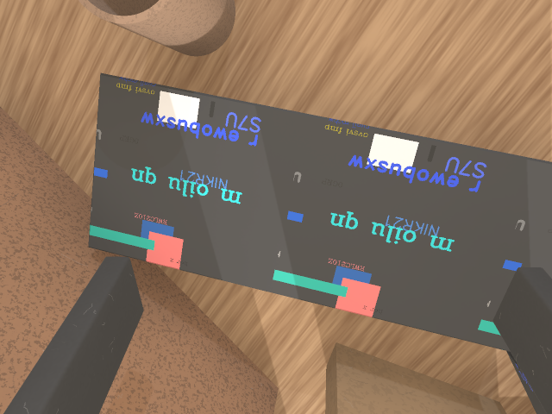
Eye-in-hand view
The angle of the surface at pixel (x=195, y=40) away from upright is 1 deg.
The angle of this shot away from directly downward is 15 deg.
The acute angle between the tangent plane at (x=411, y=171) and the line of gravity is 90 deg.
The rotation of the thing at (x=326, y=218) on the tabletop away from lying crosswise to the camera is 11 deg.
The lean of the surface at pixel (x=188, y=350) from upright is 0 deg.
